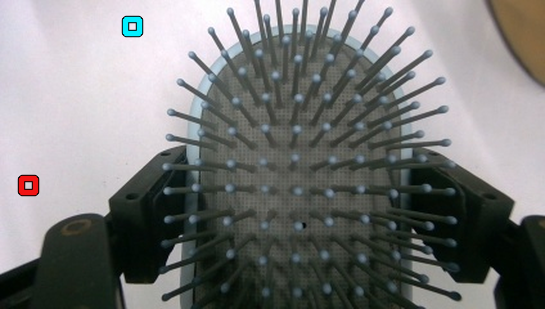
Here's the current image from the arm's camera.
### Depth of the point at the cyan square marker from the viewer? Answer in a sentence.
The camera is 13.6 cm from the point at the cyan square marker.

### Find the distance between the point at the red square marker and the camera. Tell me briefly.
Roughly 12.7 cm from the viewpoint.

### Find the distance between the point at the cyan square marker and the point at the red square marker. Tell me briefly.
About 8.9 cm apart.

